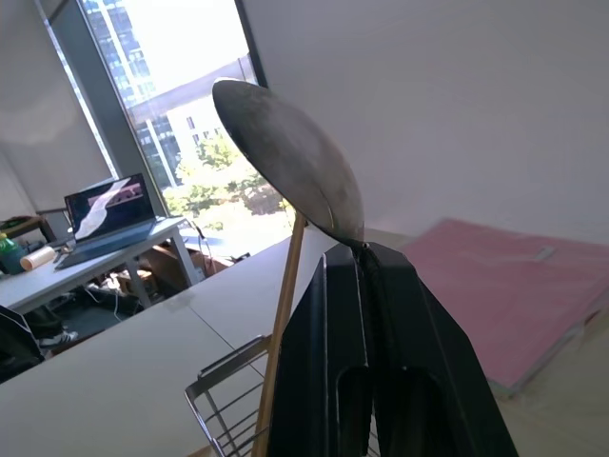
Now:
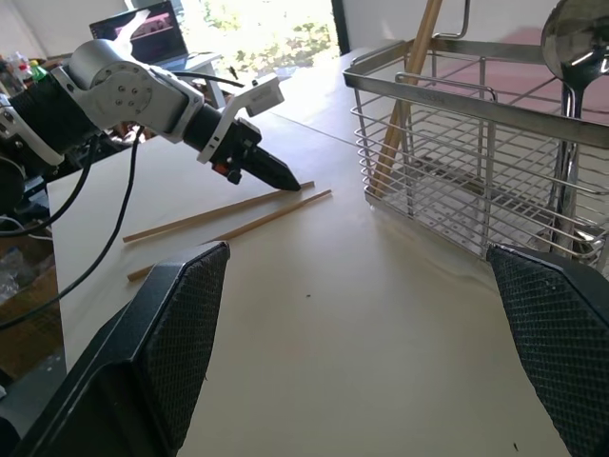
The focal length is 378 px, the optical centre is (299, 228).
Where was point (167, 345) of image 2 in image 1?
on the gripper
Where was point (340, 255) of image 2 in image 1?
out of view
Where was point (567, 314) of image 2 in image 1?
on the gripper
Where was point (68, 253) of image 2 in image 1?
out of view
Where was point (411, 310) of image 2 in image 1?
out of view
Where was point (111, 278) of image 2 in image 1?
out of view
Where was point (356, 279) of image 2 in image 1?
out of view
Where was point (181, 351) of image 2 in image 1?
on the gripper
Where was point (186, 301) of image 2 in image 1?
on the gripper
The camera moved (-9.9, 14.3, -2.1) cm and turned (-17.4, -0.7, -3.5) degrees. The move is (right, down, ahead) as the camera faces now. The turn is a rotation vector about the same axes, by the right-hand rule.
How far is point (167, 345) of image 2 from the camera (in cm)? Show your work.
Match in image 1: it moves with the camera, so can't triangulate
Depth: about 6.5 cm
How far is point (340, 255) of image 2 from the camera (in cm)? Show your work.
Match in image 1: out of view, so can't triangulate
Depth: about 34.6 cm
